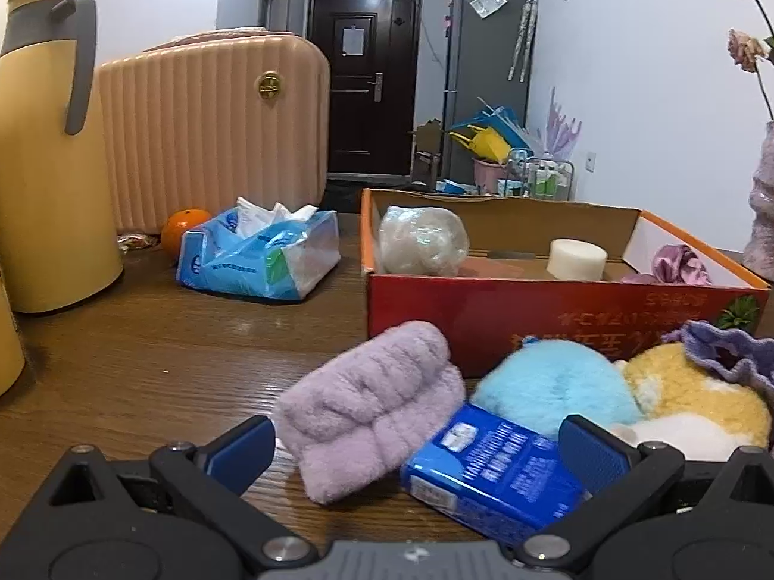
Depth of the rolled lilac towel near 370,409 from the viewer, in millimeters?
about 195 mm

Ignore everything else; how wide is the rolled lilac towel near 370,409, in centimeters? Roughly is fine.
about 6 cm

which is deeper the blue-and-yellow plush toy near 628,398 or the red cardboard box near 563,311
the red cardboard box

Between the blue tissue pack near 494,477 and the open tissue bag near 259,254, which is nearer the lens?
the blue tissue pack

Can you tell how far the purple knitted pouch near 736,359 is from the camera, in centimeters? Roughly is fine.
about 20 cm

